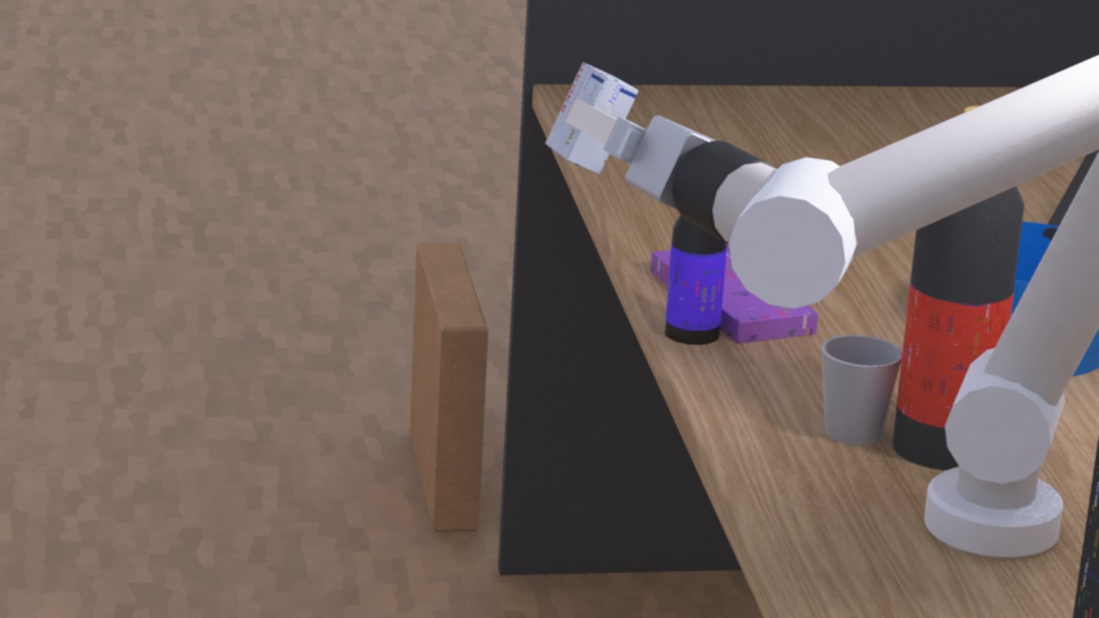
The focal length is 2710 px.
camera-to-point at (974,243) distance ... 2.26 metres
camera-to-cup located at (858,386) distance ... 2.35 metres
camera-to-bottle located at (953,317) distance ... 2.29 metres
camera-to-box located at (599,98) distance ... 2.18 metres
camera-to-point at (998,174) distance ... 1.97 metres
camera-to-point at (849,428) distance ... 2.37 metres
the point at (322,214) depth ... 4.78 metres
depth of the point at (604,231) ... 2.84 metres
